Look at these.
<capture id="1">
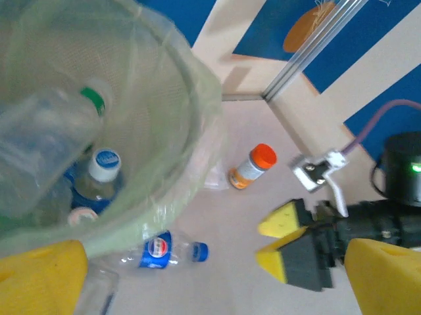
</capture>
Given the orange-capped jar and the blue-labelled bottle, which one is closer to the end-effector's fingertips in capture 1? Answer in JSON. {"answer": "blue-labelled bottle"}
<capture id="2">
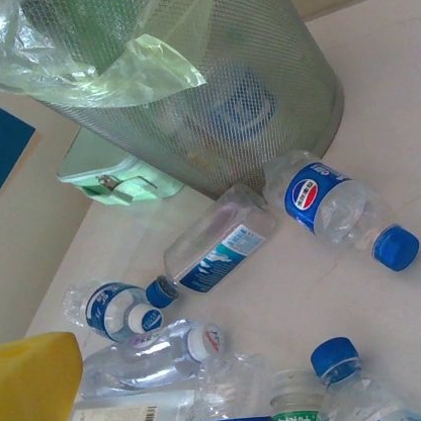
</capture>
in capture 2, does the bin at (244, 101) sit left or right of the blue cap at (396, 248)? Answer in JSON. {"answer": "left"}
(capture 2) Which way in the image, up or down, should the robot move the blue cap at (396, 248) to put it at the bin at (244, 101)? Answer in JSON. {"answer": "up"}
